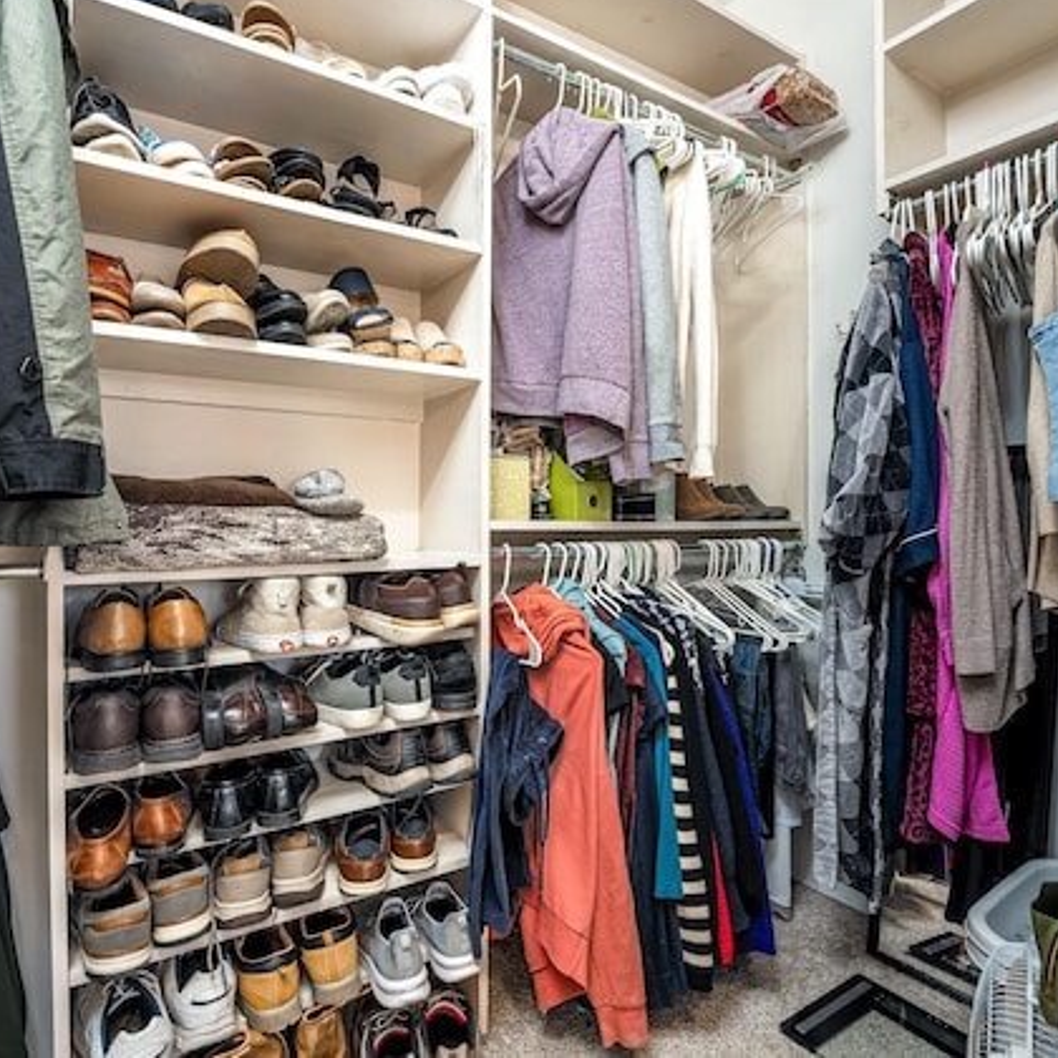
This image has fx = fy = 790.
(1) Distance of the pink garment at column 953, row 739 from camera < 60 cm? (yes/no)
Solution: no
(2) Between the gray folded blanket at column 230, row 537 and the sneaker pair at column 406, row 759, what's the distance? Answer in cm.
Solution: It comes to 46.5 cm.
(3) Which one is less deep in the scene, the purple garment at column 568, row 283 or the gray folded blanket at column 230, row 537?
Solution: The gray folded blanket is closest.
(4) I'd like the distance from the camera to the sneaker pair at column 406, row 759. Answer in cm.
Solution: Looks like 129.8 cm.
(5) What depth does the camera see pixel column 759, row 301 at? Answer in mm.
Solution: I'd say 2000 mm.
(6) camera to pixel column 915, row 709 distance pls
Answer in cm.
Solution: 137.3 cm from the camera.
